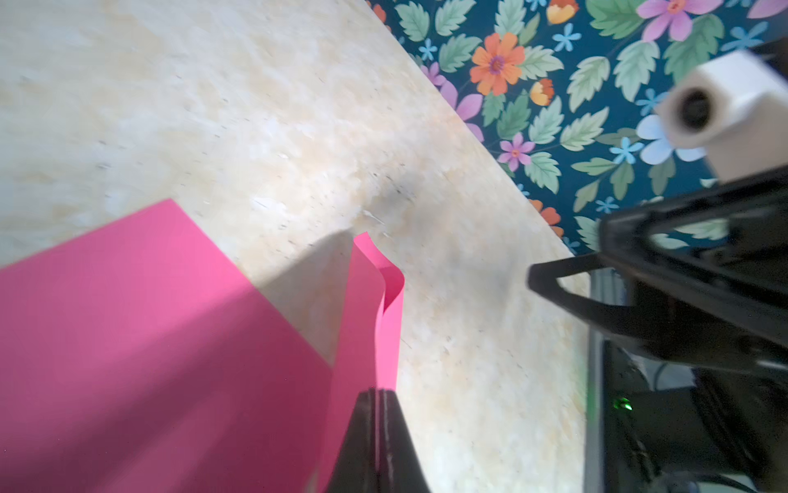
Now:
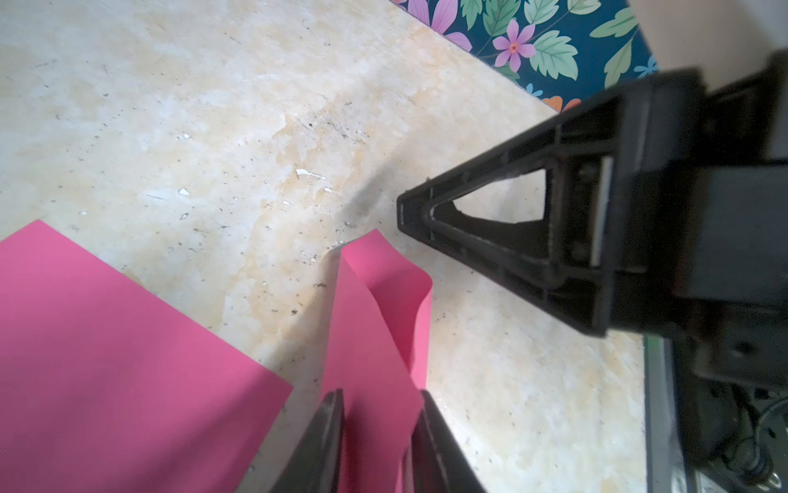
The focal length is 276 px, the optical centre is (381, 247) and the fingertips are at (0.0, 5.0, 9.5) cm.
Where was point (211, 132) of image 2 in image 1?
[304, 158]
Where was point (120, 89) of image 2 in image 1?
[236, 98]
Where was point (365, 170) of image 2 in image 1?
[411, 225]
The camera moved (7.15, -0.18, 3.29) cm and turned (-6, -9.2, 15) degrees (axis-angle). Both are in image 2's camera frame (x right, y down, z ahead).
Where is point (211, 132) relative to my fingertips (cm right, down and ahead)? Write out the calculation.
In image 1: (304, 158)
Lens distortion: small
Without the rotation = (304, 158) rotated by (6, 9.2, -15) degrees = (324, 147)
Shift in x = 324 − 211 = 113 px
Pixels from centre = 324 − 381 = -57 px
Depth = (focal length × move right − pixels from centre × move ahead) ÷ shift = (276 × 7.15 − (-57) × 3.29) ÷ 113 = (1973.4 − (-187.53)) ÷ 113 = 2160.93 ÷ 113 = 19.1 cm
Right of the camera ≈ -11.7 cm
Down from the camera ≈ -7.5 cm
From the fingertips = (right, down, depth) − fingertips = (-11.7, -7.5, 19.1) − (0.0, 5.0, 9.5) = (-11.7, -12.5, 9.6) cm
Is that point where the fingertips would close? no
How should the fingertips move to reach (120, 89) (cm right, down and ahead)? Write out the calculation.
In image 1: (236, 98)
Lens distortion: small
Without the rotation = (236, 98) rotated by (6, 9.2, -15) degrees = (247, 110)
Shift in x = 247 − 120 = 127 px
Pixels from centre = 247 − 381 = -134 px
Depth = (focal length × move right − pixels from centre × move ahead) ÷ shift = (276 × 7.15 − (-134) × 3.29) ÷ 127 = (1973.4 − (-440.86)) ÷ 127 = 2414.26 ÷ 127 = 19.0 cm
Right of the camera ≈ -18.0 cm
Down from the camera ≈ -10.3 cm
From the fingertips = (right, down, depth) − fingertips = (-18.0, -10.3, 19.0) − (0.0, 5.0, 9.5) = (-18.0, -15.3, 9.5) cm
Is that point where the fingertips would close? no
